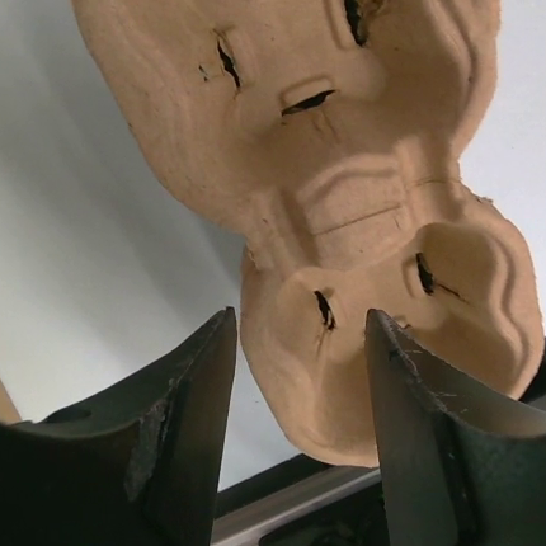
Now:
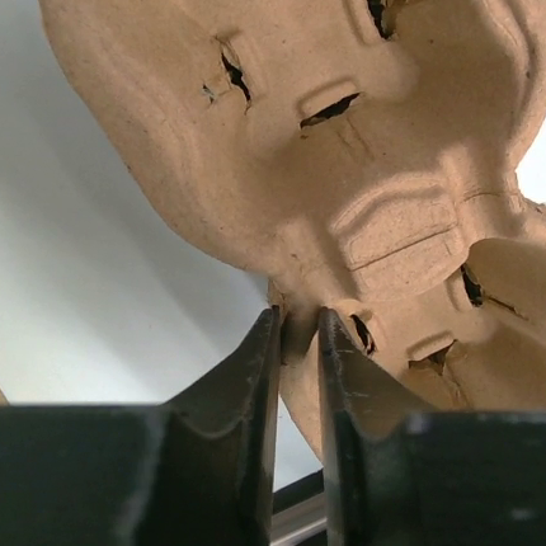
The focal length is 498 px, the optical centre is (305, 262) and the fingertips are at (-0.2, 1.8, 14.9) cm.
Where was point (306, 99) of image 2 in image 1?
[288, 91]
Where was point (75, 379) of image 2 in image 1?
[59, 356]
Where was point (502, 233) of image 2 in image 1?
[446, 217]
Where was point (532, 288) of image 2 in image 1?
[472, 273]
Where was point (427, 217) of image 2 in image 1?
[380, 194]
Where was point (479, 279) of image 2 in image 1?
[431, 268]
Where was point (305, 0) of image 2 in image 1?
[293, 6]
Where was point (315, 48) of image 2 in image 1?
[299, 48]
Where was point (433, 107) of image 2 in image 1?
[396, 105]
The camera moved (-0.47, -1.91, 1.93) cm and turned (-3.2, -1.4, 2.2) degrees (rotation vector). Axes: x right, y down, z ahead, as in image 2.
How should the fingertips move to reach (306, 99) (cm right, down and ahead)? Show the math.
Match in image 1: (288, 91)
Lens distortion: small
With the camera's turn undone = (288, 91) rotated by (3.2, 1.4, -2.2) degrees = (293, 60)
Disparity in y = 60 - 99 = -39 px
Pixels from centre = 60 - 262 = -202 px
Depth = (focal length * move down - pixels from centre * move ahead) / disparity = (498 * (-1.91) - (-202) * 1.93) / (-39) = (-951.18 - (-389.86)) / (-39) = -561.32 / (-39) = 14.4 cm
Right of the camera = (x - centre x) * depth / focal length = (306 - 305) * 14.4 / 498 = 0.0 cm
Down from the camera = (y - centre y) * depth / focal length = (99 - 262) * 14.4 / 498 = -4.7 cm
From the fingertips = (right, down, depth) - fingertips = (0.0, -4.7, 14.4) - (-0.2, 1.8, 14.9) = (0.2, -6.5, -0.5) cm
Would the fingertips close on that exact spot? no
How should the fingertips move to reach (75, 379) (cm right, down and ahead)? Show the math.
Match in image 1: (59, 356)
Lens distortion: small
With the camera's turn undone = (59, 356) rotated by (3.2, 1.4, -2.2) degrees = (79, 335)
Disparity in y = 335 - 379 = -44 px
Pixels from centre = 335 - 262 = 73 px
Depth = (focal length * move down - pixels from centre * move ahead) / disparity = (498 * (-1.91) - 73 * 1.93) / (-44) = (-951.18 - 140.89) / (-44) = -1092.07 / (-44) = 24.8 cm
Right of the camera = (x - centre x) * depth / focal length = (75 - 305) * 24.8 / 498 = -11.5 cm
Down from the camera = (y - centre y) * depth / focal length = (379 - 262) * 24.8 / 498 = 5.8 cm
From the fingertips = (right, down, depth) - fingertips = (-11.5, 5.8, 24.8) - (-0.2, 1.8, 14.9) = (-11.3, 4.0, 9.9) cm
Would the fingertips close on that exact spot? no
